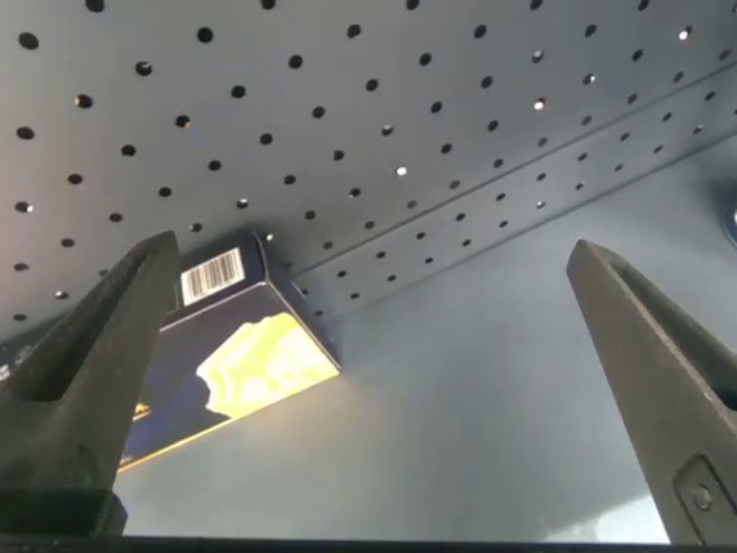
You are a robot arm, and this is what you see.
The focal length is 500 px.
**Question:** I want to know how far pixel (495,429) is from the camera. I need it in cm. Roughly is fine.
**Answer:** Pixel (495,429) sits about 26 centimetres away.

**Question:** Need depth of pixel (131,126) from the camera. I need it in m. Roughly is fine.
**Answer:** Looks like 0.18 metres.

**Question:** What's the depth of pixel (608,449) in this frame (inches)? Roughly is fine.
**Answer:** 9 inches, roughly.

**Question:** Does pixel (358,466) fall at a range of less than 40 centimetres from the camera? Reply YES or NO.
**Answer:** YES.

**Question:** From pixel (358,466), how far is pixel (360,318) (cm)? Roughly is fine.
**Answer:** I'd say 9 centimetres.

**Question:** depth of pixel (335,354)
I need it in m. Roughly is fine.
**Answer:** 0.29 metres from the camera.

